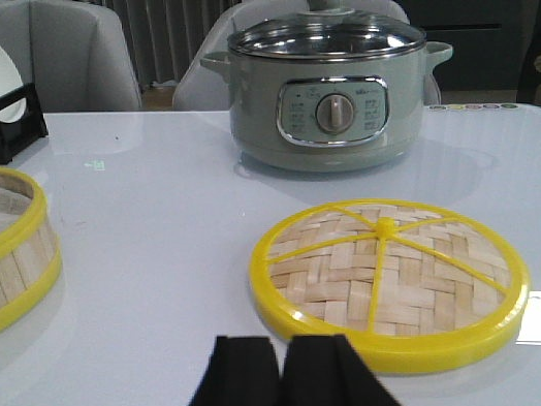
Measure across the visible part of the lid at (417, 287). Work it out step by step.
Real size ≈ 20.5 cm
Edges: (250, 275), (527, 296)
Apparent size = √((527 − 250)² + (296 − 275)²) = 278 px
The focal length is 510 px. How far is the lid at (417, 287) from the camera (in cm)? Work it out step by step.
Depth = focal length × real size ÷ apparent size = 510 × 20.5 ÷ 278 = 37.6 cm
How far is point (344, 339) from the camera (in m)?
0.11
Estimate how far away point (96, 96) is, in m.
0.94
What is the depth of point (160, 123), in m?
0.81
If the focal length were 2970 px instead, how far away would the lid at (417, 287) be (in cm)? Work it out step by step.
Depth = focal length × real size ÷ apparent size = 2970 × 20.5 ÷ 278 = 219.0 cm
